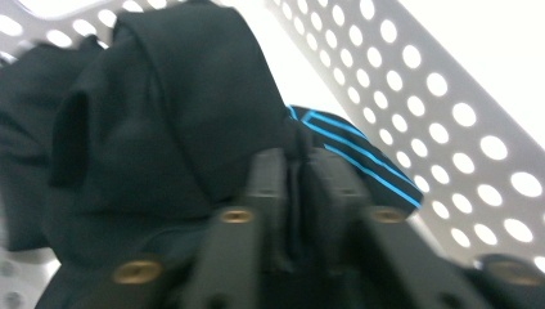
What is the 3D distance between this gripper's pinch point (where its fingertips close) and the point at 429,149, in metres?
0.065

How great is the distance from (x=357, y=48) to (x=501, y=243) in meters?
0.107

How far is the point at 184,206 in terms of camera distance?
0.356 ft

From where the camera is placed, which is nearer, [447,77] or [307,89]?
[447,77]

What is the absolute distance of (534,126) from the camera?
0.593 feet

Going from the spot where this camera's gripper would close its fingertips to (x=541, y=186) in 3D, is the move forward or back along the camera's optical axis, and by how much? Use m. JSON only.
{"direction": "back", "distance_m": 0.024}

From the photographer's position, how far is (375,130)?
15.9cm

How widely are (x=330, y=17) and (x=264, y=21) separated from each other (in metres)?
0.080

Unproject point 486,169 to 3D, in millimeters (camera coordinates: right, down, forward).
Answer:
(81, 5, 105)

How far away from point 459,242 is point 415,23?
10.5 cm

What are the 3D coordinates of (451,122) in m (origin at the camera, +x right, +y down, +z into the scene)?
(0.071, -0.013, 0.110)

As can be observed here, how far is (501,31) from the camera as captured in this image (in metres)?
0.209

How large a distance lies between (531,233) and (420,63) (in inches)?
2.91

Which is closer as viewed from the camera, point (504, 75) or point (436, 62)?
point (436, 62)

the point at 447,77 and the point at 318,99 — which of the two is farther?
the point at 318,99

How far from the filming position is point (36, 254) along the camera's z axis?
0.154 metres

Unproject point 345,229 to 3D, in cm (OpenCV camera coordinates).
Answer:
(1.9, 2.0, 7.4)

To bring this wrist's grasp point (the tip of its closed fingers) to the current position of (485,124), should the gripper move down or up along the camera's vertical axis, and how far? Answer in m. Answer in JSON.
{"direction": "up", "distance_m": 0.018}

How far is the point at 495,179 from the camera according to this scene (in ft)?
0.338

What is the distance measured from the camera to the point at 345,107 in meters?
0.177

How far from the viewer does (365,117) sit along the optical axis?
0.162 m

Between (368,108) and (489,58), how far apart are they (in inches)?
4.79

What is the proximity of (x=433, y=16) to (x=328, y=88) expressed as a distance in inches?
4.50

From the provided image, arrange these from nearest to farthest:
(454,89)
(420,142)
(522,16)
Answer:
(454,89) → (420,142) → (522,16)

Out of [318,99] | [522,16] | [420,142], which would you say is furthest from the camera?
[522,16]

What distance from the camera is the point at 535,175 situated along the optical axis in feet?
0.294

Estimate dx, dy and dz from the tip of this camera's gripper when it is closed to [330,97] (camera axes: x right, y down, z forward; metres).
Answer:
(0.029, -0.046, 0.072)
